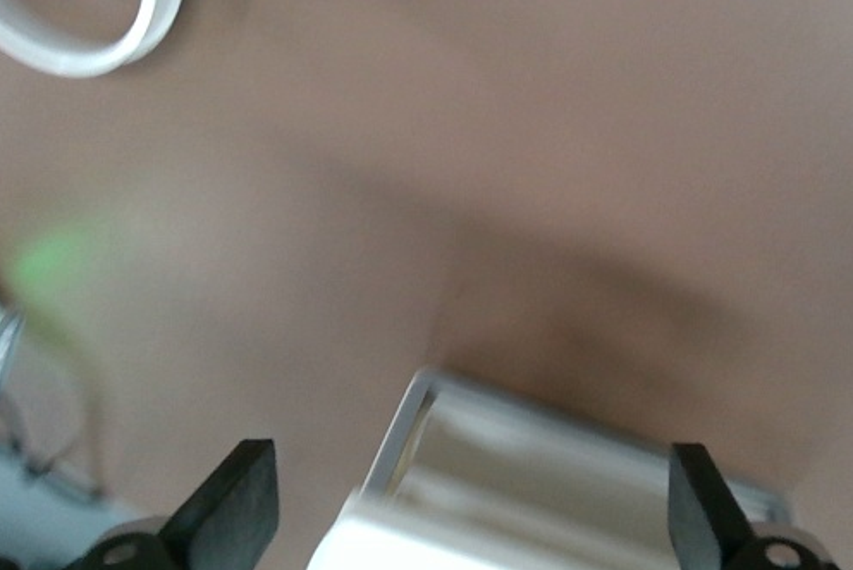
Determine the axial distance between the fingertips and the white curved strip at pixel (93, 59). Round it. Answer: 0.24 metres
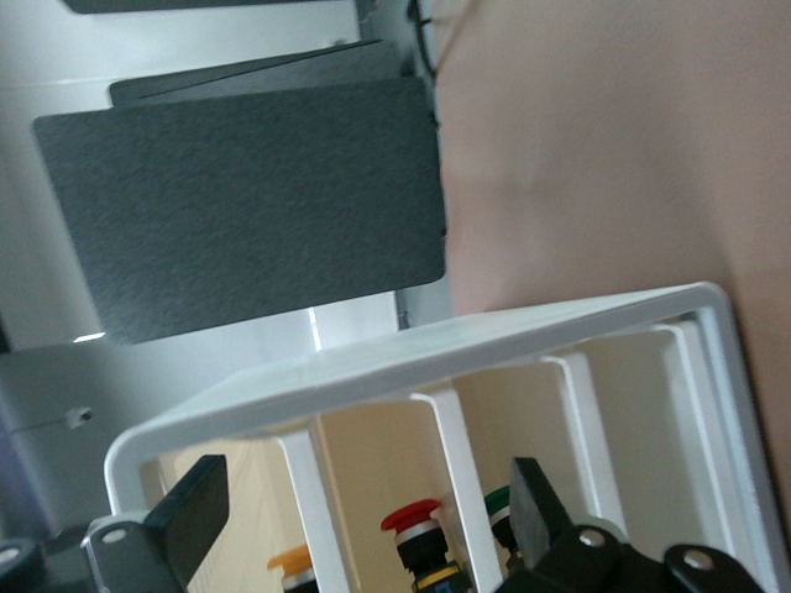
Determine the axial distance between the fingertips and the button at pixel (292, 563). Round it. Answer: 0.08 metres
